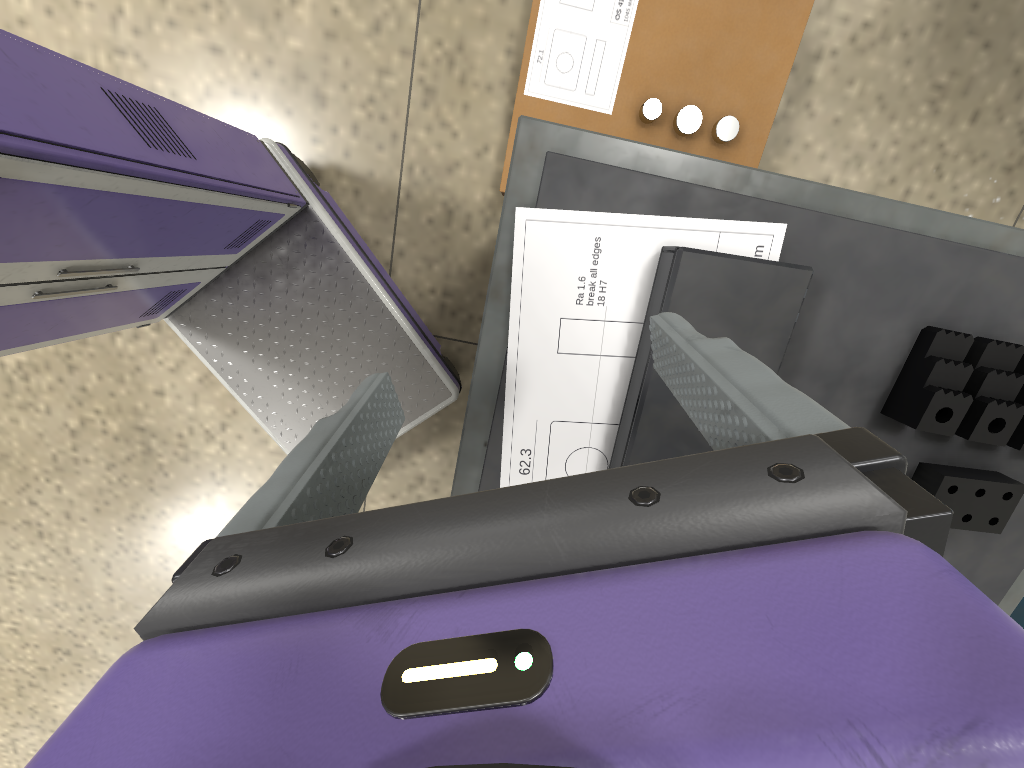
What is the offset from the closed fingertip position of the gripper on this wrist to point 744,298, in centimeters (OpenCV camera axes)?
(16.4, -5.6, 12.8)

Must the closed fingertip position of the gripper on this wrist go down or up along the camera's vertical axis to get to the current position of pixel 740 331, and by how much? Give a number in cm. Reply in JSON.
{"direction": "up", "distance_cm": 3.3}

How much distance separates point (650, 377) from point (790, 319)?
0.108m

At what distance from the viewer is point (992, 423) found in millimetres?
356

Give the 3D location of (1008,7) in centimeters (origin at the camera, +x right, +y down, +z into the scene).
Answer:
(119.6, -90.7, 104.5)

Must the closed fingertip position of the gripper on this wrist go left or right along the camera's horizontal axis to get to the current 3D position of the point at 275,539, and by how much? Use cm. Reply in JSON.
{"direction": "left", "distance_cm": 4.6}

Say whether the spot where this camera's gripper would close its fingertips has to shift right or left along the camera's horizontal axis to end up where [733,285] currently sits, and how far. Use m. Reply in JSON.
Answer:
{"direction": "right", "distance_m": 0.155}

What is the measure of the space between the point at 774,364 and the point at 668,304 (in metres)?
0.096

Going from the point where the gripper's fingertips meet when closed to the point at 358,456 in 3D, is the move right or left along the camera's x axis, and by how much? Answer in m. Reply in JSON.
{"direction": "left", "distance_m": 0.056}

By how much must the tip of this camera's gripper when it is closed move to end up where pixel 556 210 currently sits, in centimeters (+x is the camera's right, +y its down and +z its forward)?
(3.1, -12.7, 14.7)

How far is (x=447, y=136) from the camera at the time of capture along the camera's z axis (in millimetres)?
1138

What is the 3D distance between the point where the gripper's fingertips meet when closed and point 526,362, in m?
0.184

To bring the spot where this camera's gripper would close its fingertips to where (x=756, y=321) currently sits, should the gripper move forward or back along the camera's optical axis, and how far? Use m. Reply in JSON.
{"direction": "forward", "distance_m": 0.133}

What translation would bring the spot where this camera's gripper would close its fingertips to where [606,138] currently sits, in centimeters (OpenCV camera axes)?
(6.6, -17.5, 13.5)

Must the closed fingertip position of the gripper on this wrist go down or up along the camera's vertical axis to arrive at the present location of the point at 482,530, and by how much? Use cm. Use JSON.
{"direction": "down", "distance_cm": 2.9}

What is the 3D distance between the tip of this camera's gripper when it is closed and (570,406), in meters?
0.204

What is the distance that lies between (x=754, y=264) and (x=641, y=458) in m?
0.166

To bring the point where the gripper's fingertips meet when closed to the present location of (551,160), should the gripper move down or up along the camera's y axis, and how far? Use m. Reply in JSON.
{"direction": "up", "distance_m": 0.160}

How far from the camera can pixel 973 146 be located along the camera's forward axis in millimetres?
1137

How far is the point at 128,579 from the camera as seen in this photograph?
1.588 metres
